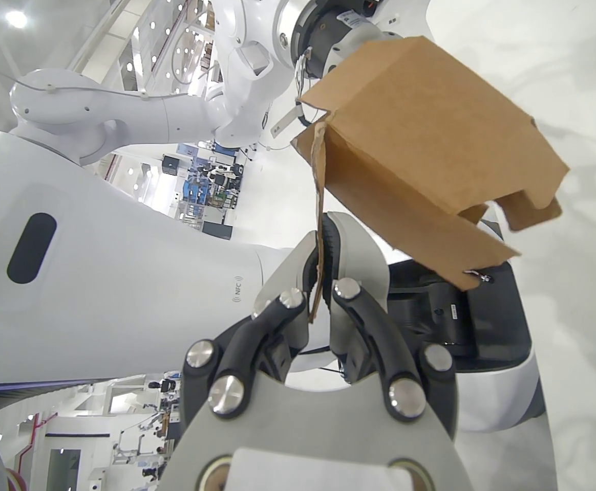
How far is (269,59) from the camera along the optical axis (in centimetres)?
24.5

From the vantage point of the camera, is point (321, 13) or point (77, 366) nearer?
point (321, 13)

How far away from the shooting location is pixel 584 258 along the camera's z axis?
194 millimetres

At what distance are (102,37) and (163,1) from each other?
1535 millimetres

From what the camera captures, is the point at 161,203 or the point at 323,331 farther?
the point at 161,203

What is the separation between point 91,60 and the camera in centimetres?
397.6

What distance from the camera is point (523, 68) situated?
25.2cm

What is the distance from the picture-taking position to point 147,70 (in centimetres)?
489.6

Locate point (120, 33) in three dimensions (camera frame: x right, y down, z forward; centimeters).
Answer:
(-327.0, -388.0, 411.8)

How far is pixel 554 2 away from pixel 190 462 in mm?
490

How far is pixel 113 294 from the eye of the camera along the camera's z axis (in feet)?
0.89

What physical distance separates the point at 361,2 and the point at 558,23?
0.26 m

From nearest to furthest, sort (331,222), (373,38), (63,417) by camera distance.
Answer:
(331,222) → (373,38) → (63,417)

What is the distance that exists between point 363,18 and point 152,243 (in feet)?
1.06

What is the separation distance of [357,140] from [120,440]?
6012mm

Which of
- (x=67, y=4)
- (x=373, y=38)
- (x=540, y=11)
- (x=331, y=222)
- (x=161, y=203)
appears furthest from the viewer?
(x=161, y=203)

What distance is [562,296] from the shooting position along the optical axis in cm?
20.7

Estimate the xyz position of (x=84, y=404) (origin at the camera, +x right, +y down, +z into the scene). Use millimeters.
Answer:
(-3711, 2781, 4308)

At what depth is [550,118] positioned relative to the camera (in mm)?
225

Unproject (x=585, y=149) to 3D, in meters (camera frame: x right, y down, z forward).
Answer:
(0.275, -0.091, 0.197)

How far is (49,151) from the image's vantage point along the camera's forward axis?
0.27 meters

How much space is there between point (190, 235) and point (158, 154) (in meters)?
6.07

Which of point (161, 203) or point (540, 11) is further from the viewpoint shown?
point (161, 203)
